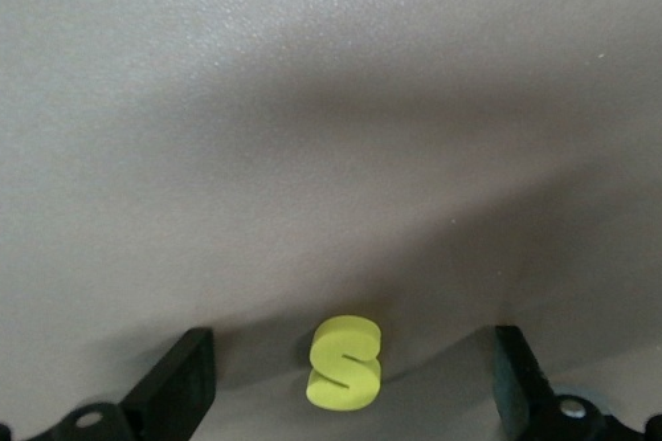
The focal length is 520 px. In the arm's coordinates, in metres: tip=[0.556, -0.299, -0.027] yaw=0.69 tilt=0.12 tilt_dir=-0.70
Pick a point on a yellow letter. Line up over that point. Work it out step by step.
Yellow letter: at (346, 344)
Going straight down, the gripper lands at: (354, 340)
Offset right in the picture ~ -0.001 m
Offset up in the picture ~ 0.014 m
Picture right, in the arm's axes = (cos(yaw), sin(yaw)) = (cos(0.69), sin(0.69)) = (0.771, 0.637)
Picture up, in the arm's axes = (-sin(yaw), cos(yaw)) = (-0.637, 0.771)
Move = offset right * picture right + offset up * picture up = -0.001 * (0.771, 0.637) + 0.014 * (-0.637, 0.771) = (-0.010, 0.010) m
Target = tip + move = (0.556, -0.299) + (-0.010, 0.010) = (0.546, -0.289) m
Distance to move = sqrt((-0.010)**2 + 0.010**2) = 0.014 m
Lined up already (within 0.02 m)? 0.014 < 0.02, so yes
